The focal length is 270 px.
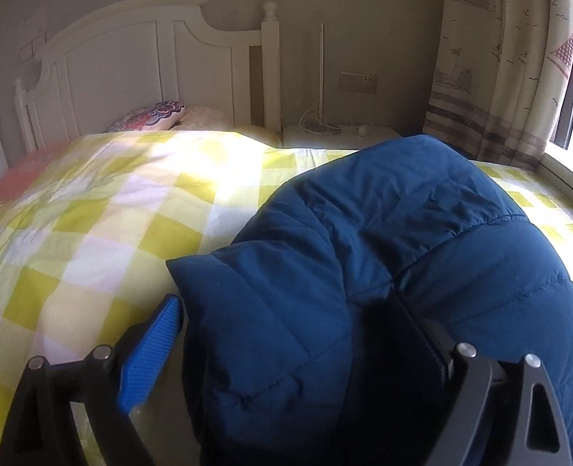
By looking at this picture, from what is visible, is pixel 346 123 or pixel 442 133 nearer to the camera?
pixel 442 133

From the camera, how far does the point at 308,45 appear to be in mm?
903

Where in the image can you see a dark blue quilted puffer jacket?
[393, 251]

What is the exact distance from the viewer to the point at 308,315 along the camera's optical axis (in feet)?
0.338

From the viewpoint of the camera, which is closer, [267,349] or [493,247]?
[267,349]

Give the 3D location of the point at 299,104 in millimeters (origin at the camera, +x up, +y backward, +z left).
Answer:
(550, -1063, -57)

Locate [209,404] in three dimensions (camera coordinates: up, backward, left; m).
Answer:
(-0.062, -0.080, 0.027)

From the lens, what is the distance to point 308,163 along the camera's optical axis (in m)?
0.430

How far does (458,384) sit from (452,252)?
7.9 cm

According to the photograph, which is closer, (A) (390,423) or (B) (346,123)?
(A) (390,423)

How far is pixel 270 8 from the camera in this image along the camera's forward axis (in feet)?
2.532

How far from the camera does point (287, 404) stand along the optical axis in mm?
83

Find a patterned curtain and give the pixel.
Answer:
(511, 47)

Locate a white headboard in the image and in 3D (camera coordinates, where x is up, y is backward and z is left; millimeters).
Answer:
(145,64), at (717, -870, 605)

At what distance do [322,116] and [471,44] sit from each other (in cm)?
70.8

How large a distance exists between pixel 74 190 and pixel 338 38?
109.1 centimetres

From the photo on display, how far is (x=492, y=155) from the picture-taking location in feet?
2.163

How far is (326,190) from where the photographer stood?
156mm

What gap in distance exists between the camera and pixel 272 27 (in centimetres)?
81.2

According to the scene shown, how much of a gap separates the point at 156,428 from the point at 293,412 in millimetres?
111
